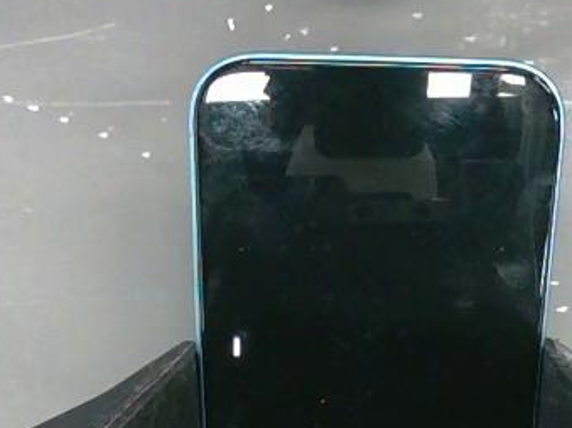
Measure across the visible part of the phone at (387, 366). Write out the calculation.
Real size ~ 6.9 cm
Opposite edges: (203, 366), (539, 366)
Size in the image = 539 - 203 = 336 px
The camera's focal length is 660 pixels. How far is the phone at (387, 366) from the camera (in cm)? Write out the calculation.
Distance = focal length * real size / size in the image = 660 * 6.9 / 336 = 13.6 cm
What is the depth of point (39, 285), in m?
0.194
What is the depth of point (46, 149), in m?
0.191
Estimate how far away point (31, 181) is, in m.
0.193
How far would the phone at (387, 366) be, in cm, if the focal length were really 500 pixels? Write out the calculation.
Distance = focal length * real size / size in the image = 500 * 6.9 / 336 = 10.3 cm
